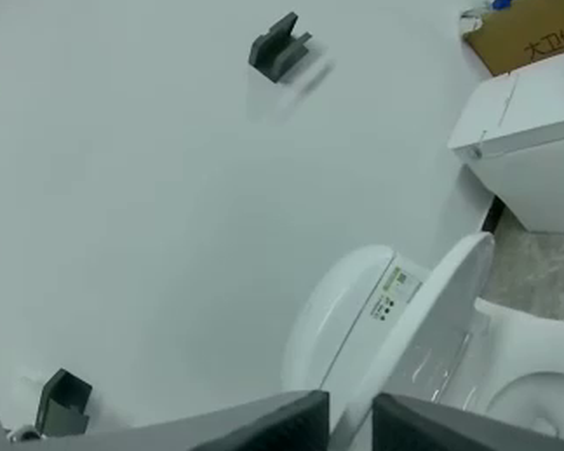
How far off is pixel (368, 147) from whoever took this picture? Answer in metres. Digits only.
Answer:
0.79
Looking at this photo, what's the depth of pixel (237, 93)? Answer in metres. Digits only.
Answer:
0.72
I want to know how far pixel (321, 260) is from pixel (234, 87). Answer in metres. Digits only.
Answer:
0.54
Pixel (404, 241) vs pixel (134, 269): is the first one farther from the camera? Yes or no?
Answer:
yes
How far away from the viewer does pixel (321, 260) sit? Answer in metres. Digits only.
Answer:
0.74
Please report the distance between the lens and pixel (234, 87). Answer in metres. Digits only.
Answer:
0.72
